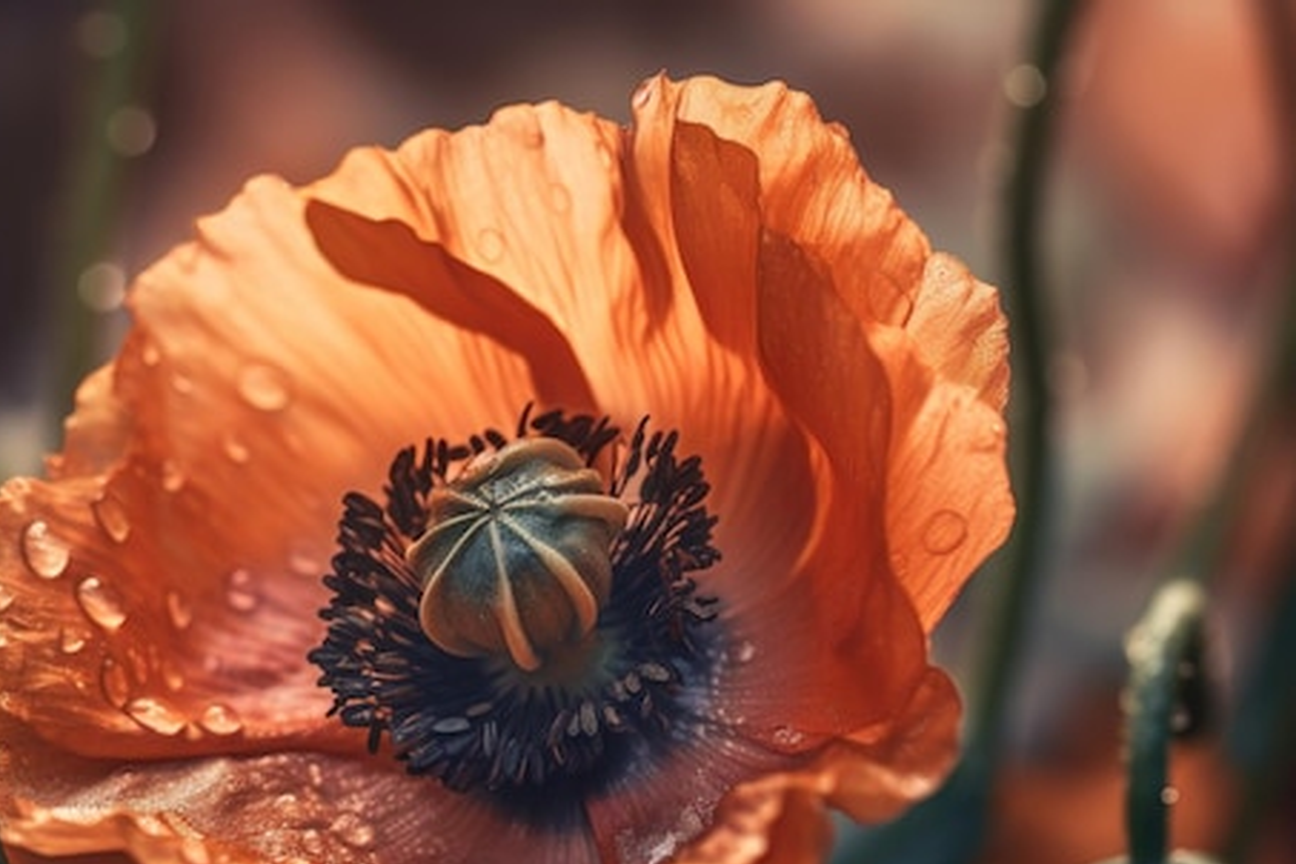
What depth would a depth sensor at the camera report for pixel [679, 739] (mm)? 326 mm
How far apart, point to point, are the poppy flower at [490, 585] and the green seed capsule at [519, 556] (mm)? 3 mm
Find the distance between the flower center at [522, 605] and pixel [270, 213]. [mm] 34 mm
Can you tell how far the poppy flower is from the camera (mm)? 317 mm
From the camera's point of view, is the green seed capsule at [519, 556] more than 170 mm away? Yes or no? yes
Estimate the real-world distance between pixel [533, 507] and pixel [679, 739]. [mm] 23 mm
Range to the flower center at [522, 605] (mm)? 321 mm
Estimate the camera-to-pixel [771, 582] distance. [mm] 328 mm
